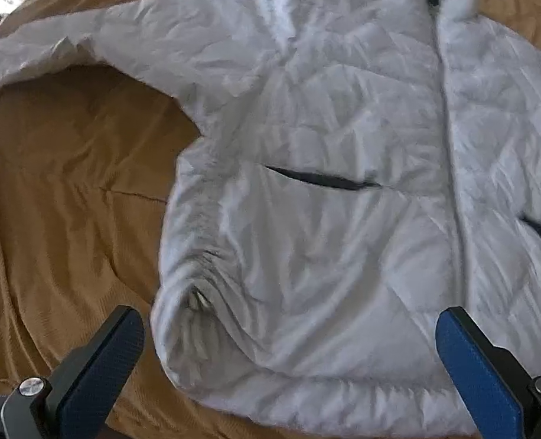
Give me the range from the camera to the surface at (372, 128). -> About 16.1 in from the camera.
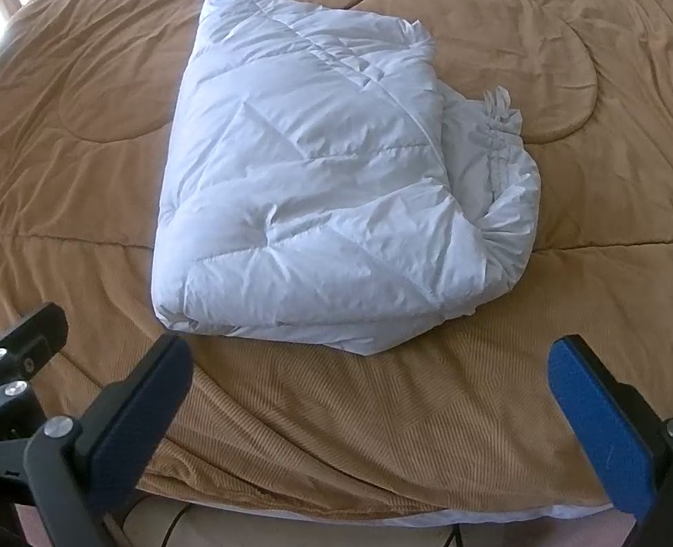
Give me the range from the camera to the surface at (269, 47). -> About 13.1 in from the camera.
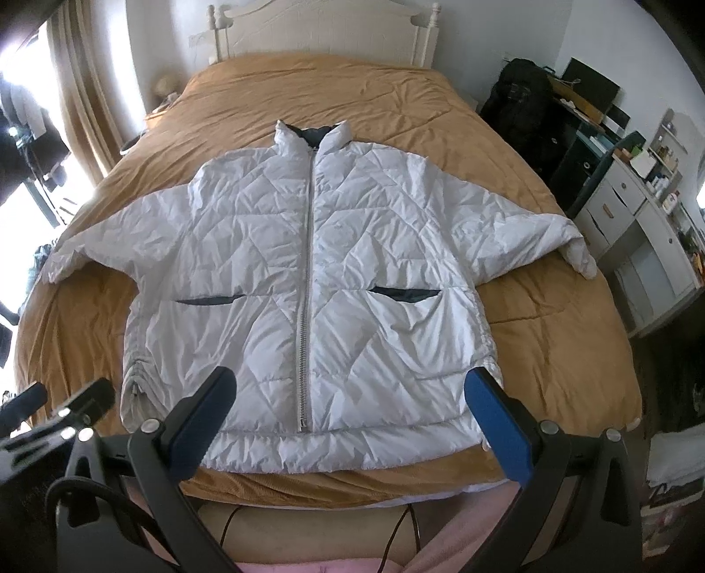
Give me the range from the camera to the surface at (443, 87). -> About 40.3 in from the camera.
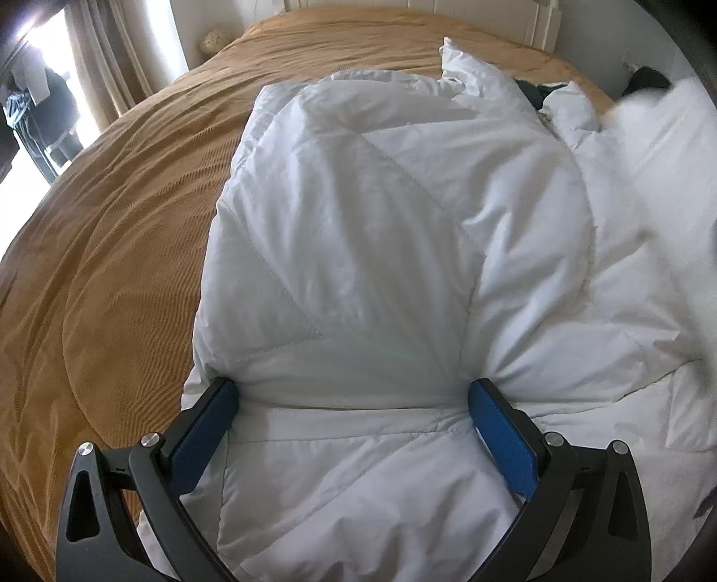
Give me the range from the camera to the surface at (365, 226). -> About 4.1 in from the camera.
